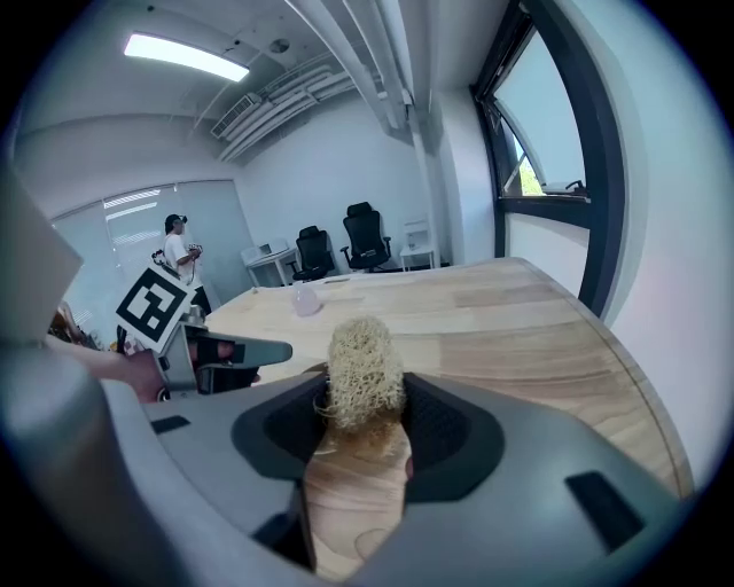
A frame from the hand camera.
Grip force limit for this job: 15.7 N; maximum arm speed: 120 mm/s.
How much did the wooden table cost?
The photo can't show what the table cost.
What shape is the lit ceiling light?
A long rectangle
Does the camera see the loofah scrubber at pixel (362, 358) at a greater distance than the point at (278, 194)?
no
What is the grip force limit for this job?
15.7 N
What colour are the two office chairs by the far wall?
Black
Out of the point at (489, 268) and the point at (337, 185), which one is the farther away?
point at (337, 185)
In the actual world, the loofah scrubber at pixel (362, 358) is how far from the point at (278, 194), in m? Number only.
3.29
